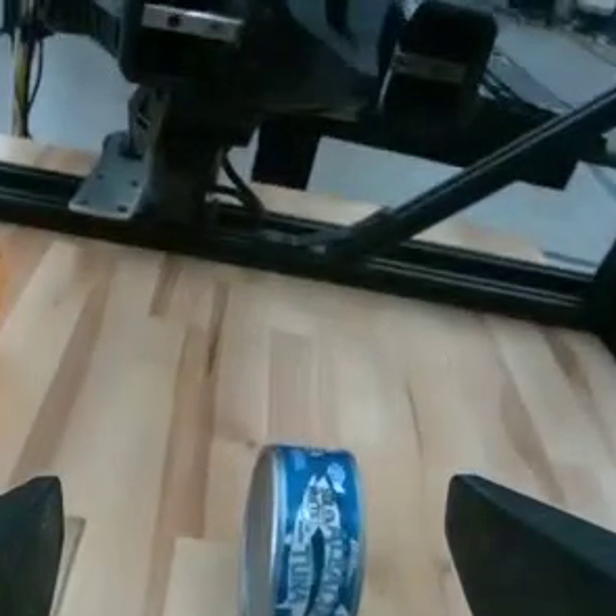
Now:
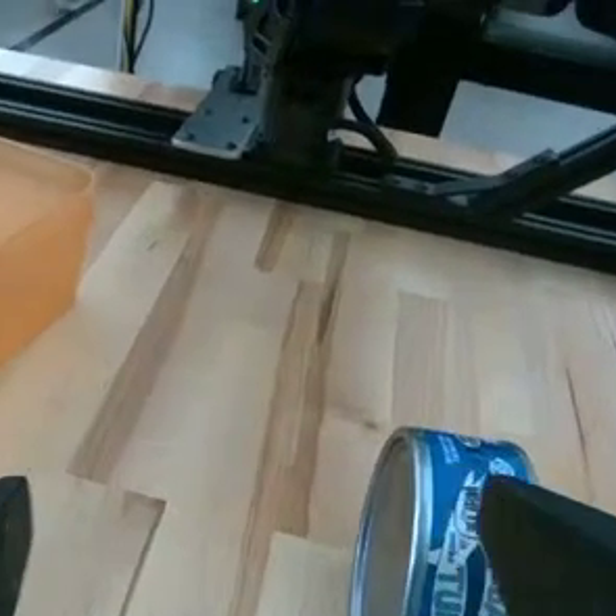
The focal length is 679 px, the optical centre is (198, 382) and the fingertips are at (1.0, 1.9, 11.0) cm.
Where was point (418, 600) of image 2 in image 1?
[279, 571]
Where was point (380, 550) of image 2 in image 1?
[256, 540]
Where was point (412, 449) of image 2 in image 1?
[272, 461]
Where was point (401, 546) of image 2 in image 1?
[266, 534]
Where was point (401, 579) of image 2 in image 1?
[267, 558]
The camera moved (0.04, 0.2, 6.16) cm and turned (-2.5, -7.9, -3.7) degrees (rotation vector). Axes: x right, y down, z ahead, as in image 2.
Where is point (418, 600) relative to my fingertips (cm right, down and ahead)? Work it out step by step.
Match in image 1: (279, 571)
Lens distortion: small
Without the rotation = (279, 571) rotated by (2.5, 7.9, 3.7) degrees = (363, 552)
Disparity in x = 363 - 418 = -55 px
Pixels from centre = 363 - 198 = 165 px
Depth = (focal length * move right - pixels from centre * move ahead) / disparity = (679 * 0.04 - 165 * 6.16) / (-55) = (27.16 - 1016.4) / (-55) = -989.24 / (-55) = 18.0 cm
Right of the camera = (x - centre x) * depth / focal length = (418 - 198) * 18.0 / 679 = 5.8 cm
Down from the camera = (y - centre y) * depth / focal length = (600 - 382) * 18.0 / 679 = 5.8 cm
From the fingertips = (right, down, depth) - fingertips = (5.8, 5.8, 18.0) - (1.0, 1.9, 11.0) = (4.8, 3.9, 7.0) cm
Between the fingers? no
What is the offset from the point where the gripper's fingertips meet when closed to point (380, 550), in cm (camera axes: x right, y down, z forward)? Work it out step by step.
Match in image 1: (256, 540)
Lens distortion: small
Without the rotation = (256, 540) rotated by (2.5, 7.9, 3.7) degrees = (341, 518)
Disparity in x = 341 - 380 = -39 px
Pixels from centre = 341 - 198 = 143 px
Depth = (focal length * move right - pixels from centre * move ahead) / disparity = (679 * 0.04 - 143 * 6.16) / (-39) = (27.16 - 880.88) / (-39) = -853.72 / (-39) = 21.9 cm
Right of the camera = (x - centre x) * depth / focal length = (380 - 198) * 21.9 / 679 = 5.9 cm
Down from the camera = (y - centre y) * depth / focal length = (550 - 382) * 21.9 / 679 = 5.4 cm
From the fingertips = (right, down, depth) - fingertips = (5.9, 5.4, 21.9) - (1.0, 1.9, 11.0) = (4.9, 3.5, 10.9) cm
Between the fingers? no
